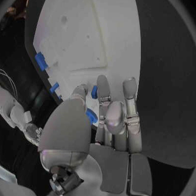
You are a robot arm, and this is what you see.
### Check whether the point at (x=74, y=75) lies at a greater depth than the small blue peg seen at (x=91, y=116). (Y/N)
N

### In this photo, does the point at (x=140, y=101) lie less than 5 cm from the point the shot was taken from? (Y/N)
N

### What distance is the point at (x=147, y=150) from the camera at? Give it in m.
0.190 m from the camera.

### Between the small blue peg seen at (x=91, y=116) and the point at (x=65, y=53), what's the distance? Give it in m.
The distance is about 0.168 m.

